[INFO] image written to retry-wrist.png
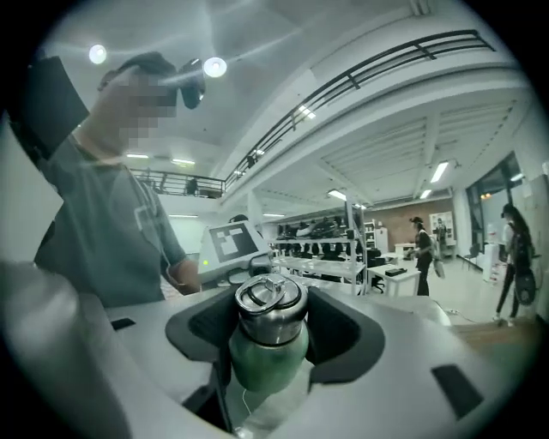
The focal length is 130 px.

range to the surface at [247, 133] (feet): 13.0
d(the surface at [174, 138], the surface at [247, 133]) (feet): 9.4
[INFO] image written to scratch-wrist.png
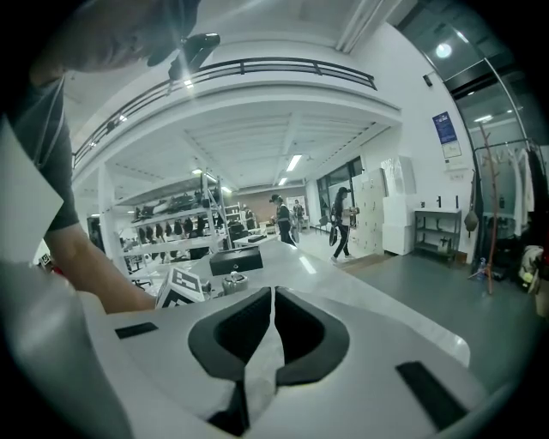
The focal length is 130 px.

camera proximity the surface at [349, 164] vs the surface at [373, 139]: surface at [373, 139]
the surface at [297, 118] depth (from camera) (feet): 5.8
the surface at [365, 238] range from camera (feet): 9.0
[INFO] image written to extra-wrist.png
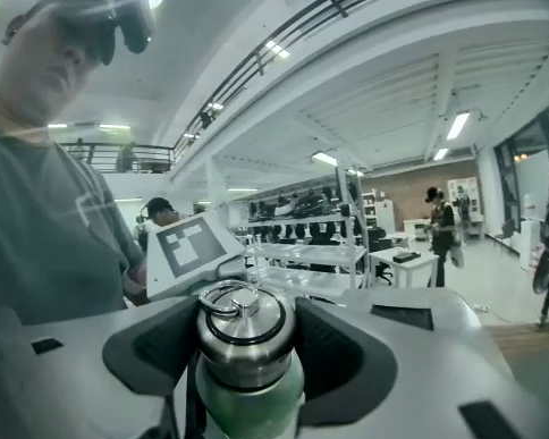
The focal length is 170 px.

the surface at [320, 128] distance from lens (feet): 8.9
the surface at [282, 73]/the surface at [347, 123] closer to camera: surface at [282, 73]
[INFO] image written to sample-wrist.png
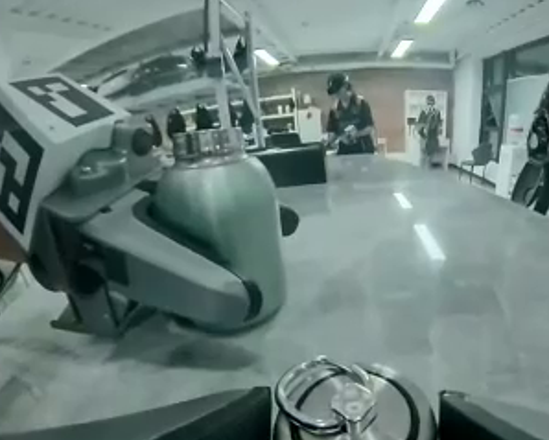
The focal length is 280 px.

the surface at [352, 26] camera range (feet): 14.3
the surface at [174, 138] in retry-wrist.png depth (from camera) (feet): 11.8
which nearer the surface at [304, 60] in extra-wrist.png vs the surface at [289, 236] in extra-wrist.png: surface at [304, 60] in extra-wrist.png
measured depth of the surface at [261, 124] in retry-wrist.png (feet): 11.7
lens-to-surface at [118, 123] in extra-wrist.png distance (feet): 12.2
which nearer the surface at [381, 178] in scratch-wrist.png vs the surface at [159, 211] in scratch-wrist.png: surface at [159, 211] in scratch-wrist.png
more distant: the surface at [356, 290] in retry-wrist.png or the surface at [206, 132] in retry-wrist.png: surface at [206, 132] in retry-wrist.png
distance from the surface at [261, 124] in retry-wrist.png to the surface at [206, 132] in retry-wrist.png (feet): 6.5
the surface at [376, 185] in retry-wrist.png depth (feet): 11.3
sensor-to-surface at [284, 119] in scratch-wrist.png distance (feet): 6.5
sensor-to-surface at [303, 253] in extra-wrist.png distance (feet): 6.7
